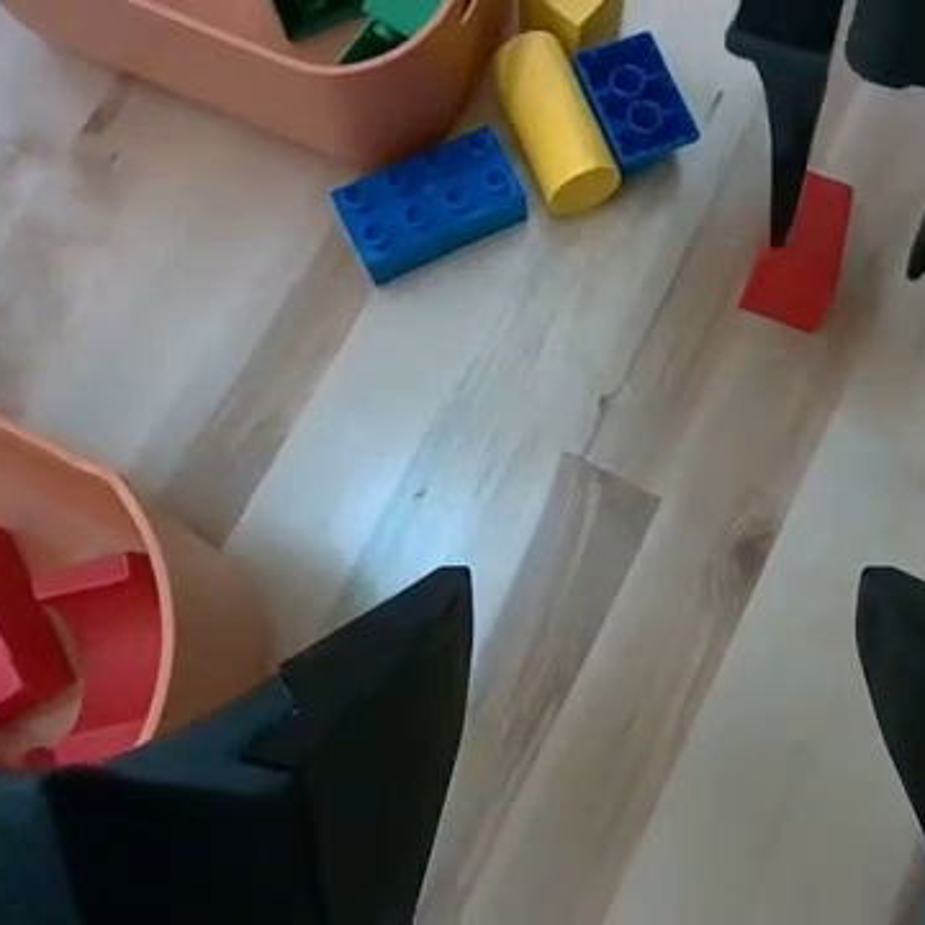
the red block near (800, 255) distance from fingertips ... 24.5 cm.
